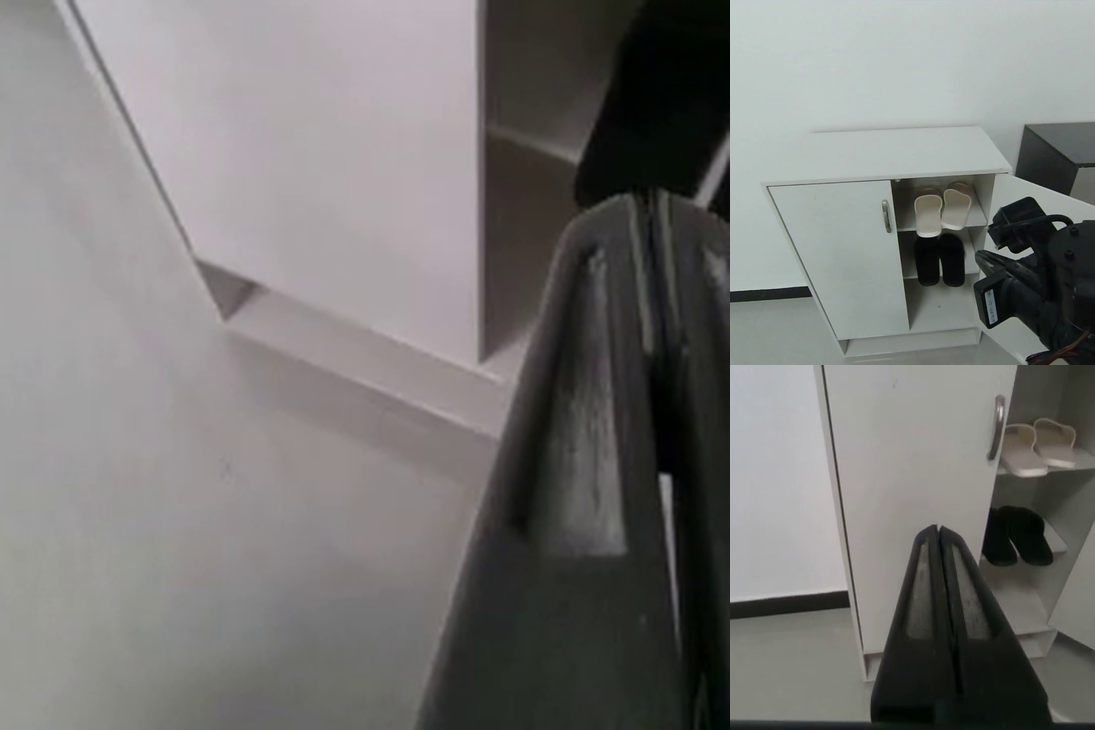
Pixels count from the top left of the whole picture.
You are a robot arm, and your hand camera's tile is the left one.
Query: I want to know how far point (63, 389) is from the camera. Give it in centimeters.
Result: It's roughly 105.4 centimeters from the lens.
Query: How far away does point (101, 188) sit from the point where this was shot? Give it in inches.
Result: Somewhere near 44.9 inches.
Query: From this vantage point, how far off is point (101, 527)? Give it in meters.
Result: The camera is 1.014 meters from point (101, 527).
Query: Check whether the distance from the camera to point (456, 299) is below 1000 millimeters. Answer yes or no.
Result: yes
